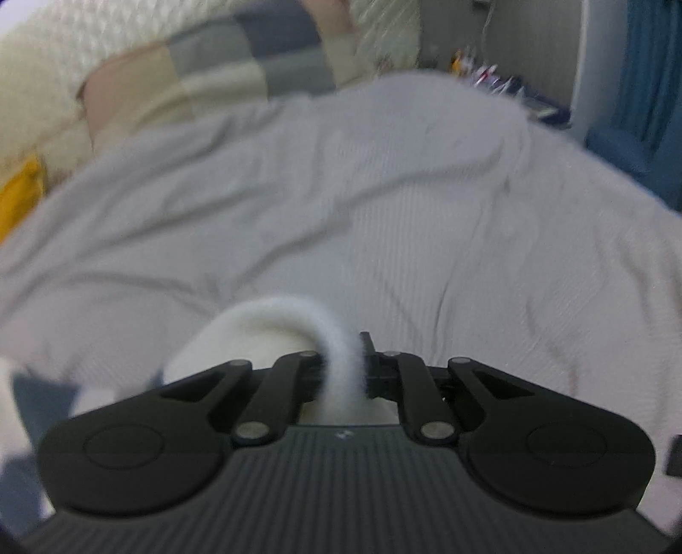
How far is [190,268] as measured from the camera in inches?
10.40

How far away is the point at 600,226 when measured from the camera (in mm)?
249

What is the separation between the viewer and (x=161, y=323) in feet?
0.740

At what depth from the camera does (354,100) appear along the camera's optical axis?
1.619 ft

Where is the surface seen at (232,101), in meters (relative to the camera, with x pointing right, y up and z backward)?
(-0.224, 0.320, -0.533)

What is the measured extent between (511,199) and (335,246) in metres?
0.189

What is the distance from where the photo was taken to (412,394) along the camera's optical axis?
0.072 metres

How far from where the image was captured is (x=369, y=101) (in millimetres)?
493

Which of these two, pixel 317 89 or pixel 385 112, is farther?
pixel 317 89

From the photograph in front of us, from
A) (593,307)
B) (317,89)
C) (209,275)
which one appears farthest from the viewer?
(317,89)

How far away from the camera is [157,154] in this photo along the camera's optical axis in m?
0.387

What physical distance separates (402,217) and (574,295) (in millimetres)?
170

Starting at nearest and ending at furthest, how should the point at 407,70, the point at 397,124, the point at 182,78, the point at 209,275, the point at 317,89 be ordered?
the point at 209,275 → the point at 397,124 → the point at 182,78 → the point at 317,89 → the point at 407,70

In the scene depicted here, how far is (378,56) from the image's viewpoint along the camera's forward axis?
0.760m

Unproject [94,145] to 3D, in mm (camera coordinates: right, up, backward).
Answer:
(-518, 244, -459)

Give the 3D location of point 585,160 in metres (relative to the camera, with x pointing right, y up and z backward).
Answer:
(0.349, 0.151, -0.346)

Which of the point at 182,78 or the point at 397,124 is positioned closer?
the point at 397,124

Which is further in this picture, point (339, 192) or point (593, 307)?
point (339, 192)

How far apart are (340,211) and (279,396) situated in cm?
24.8

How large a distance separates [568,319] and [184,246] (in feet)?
1.130

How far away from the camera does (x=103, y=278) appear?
25.8cm

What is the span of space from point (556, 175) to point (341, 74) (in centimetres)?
54.3

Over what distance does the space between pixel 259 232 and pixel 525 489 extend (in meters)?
0.290
